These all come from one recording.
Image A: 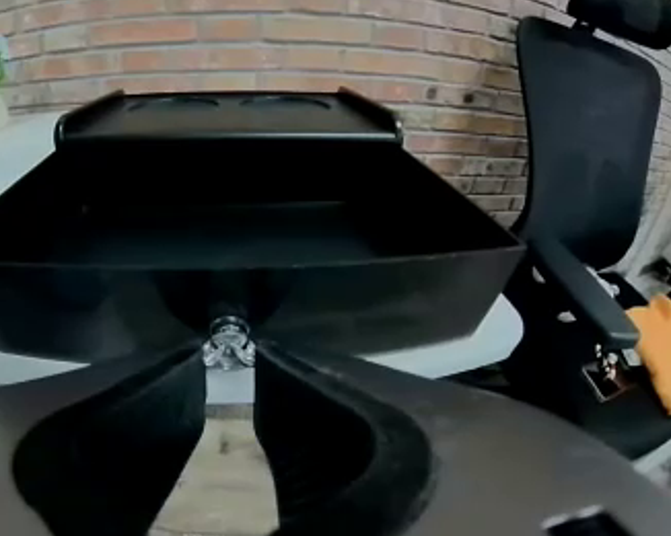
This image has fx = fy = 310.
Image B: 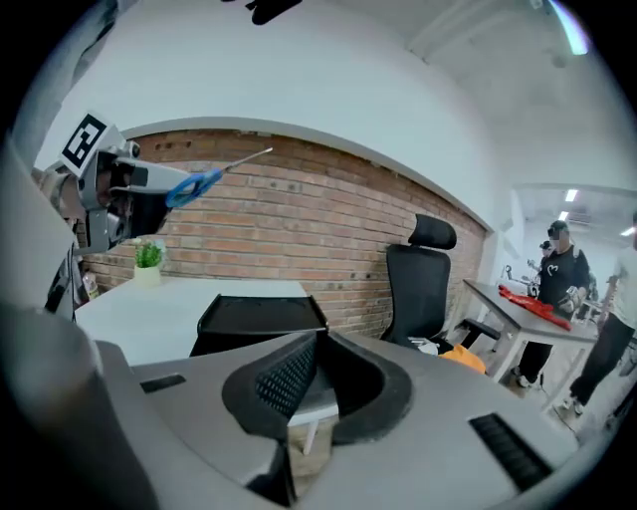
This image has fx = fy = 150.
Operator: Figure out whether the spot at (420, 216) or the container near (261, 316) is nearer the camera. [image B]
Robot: container near (261, 316)
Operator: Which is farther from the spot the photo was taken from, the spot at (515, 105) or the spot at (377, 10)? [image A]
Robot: spot at (515, 105)
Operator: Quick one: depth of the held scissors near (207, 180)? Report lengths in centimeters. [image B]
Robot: 14.0
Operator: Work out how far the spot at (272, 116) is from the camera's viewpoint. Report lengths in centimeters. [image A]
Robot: 22.3
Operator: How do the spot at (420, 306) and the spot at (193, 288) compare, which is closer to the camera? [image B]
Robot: spot at (193, 288)
